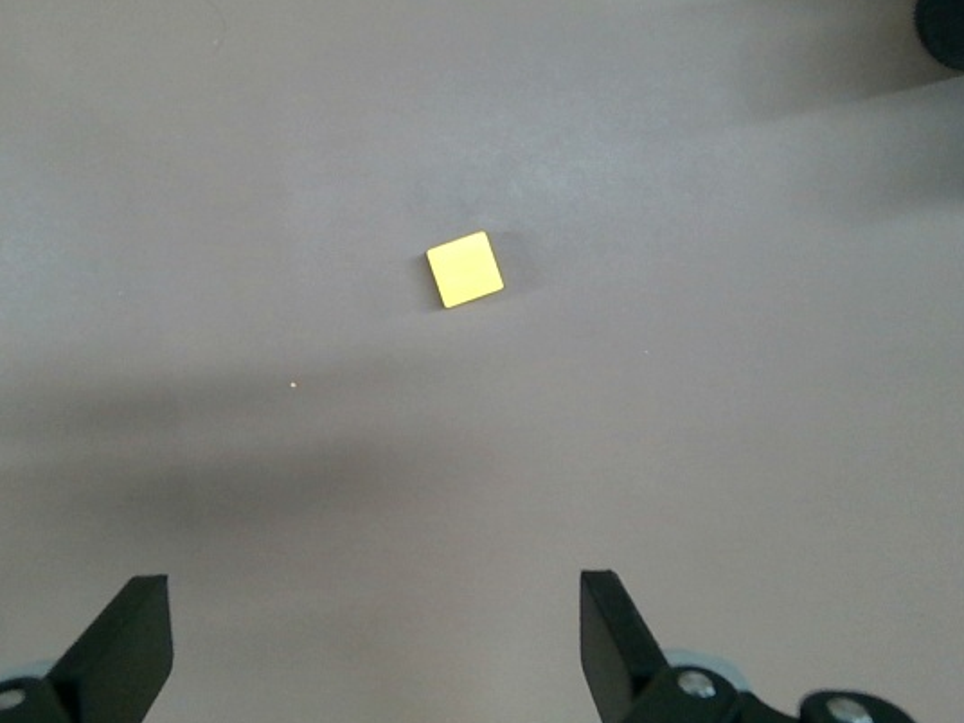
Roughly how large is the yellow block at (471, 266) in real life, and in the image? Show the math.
True size ≈ 5.0 cm
Endpoints: (436, 278), (496, 259)
Size in pixels = √((496 - 436)² + (278 - 259)²) = 63 px
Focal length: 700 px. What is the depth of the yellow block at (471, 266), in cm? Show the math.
Depth = focal length · true size / size in pixels = 700 · 5.0 / 63 = 55.6 cm
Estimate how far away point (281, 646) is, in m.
0.645
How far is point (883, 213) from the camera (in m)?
0.584
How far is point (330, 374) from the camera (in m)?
0.614
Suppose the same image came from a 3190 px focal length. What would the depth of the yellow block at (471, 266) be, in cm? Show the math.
Depth = focal length · true size / size in pixels = 3190 · 5.0 / 63 = 253.2 cm
